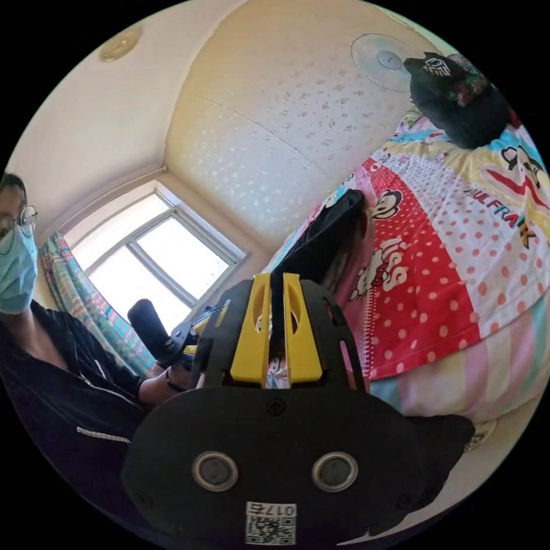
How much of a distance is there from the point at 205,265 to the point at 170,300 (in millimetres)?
701

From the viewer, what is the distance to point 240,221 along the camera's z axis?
7.630ft

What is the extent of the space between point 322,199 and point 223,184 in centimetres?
137.4

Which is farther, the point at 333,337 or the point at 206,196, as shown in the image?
the point at 206,196

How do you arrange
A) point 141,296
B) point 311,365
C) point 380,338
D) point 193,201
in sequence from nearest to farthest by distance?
point 311,365 < point 380,338 < point 141,296 < point 193,201

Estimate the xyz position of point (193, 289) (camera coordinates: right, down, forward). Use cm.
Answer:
(-108.7, 18.8, 201.8)

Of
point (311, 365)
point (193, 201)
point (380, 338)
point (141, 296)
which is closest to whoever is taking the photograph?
point (311, 365)

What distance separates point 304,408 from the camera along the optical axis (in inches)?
1.64

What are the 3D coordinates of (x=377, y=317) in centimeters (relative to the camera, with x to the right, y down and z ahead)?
(13.7, 5.5, 18.6)

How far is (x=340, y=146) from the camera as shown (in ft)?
4.20

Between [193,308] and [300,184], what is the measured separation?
1.90 m

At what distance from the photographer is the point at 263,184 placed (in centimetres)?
186.3

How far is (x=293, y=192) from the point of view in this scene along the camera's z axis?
70.62 inches

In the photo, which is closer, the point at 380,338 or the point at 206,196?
the point at 380,338

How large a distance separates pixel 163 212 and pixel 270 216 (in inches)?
68.40

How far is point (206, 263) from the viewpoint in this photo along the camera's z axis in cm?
224.3

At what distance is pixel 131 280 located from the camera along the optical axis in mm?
1628

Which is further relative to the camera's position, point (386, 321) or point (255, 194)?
point (255, 194)

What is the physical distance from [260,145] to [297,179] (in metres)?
0.60

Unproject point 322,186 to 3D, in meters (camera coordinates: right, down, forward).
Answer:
(0.531, -0.983, 1.627)

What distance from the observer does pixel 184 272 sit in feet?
6.73

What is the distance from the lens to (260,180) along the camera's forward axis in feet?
6.00

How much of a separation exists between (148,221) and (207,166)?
3.927 feet
